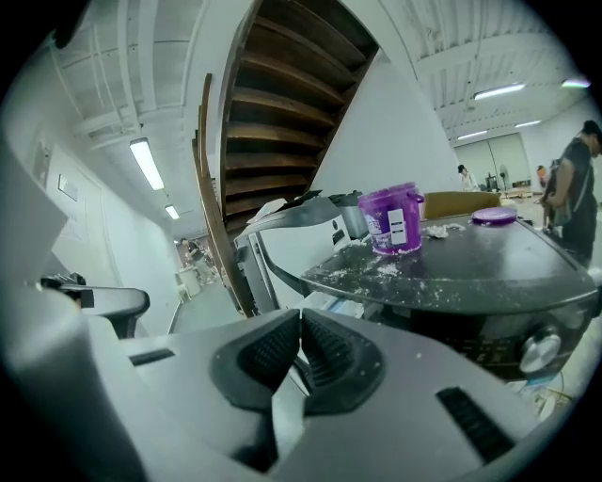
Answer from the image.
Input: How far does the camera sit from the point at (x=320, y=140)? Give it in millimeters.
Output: 1503 millimeters
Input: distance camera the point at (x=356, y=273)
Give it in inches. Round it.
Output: 12 inches
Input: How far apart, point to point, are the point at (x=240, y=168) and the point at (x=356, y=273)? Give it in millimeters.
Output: 1293 millimeters
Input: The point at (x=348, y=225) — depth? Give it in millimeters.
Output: 1173 millimeters
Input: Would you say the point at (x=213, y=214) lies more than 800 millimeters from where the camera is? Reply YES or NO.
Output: YES
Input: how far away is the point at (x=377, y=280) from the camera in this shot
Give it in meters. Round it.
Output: 0.24 meters
